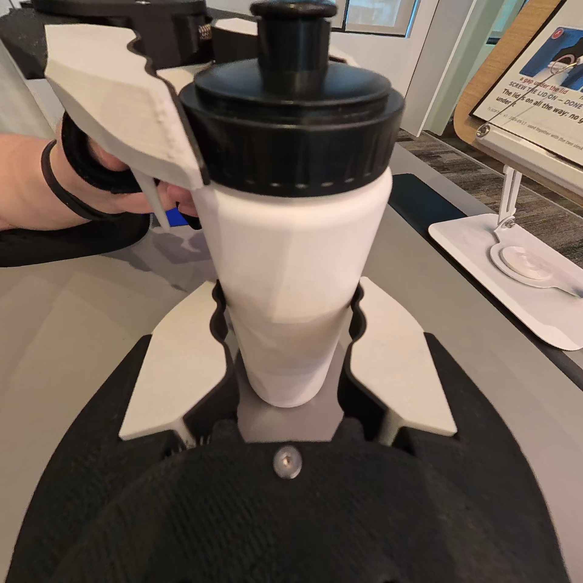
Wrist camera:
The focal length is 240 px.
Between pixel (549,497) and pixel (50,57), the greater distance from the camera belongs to pixel (549,497).
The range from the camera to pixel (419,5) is 227.3 centimetres.
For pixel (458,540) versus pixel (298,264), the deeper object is pixel (298,264).
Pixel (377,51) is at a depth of 243.4 centimetres.
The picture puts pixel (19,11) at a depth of 9.3 centimetres.
